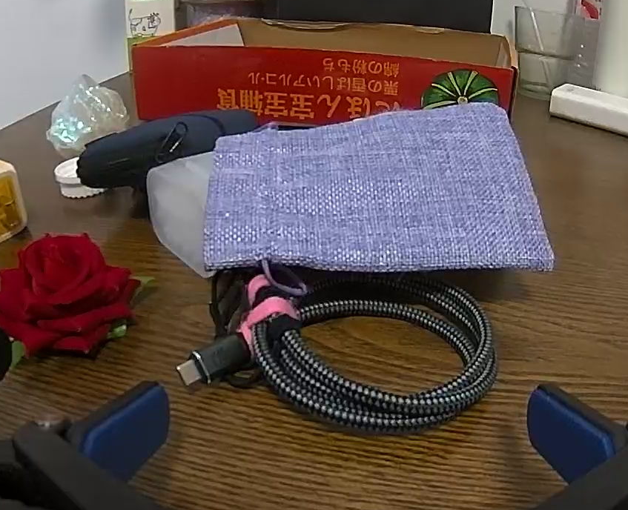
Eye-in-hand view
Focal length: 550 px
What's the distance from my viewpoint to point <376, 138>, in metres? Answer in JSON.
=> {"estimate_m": 0.249}
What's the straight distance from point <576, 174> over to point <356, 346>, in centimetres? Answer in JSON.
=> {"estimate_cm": 26.9}
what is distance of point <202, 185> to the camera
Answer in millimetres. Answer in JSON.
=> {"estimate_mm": 246}
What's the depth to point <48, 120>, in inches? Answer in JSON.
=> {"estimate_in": 20.1}
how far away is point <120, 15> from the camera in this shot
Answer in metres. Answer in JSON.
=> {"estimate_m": 0.798}
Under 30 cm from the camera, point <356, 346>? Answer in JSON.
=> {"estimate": true}
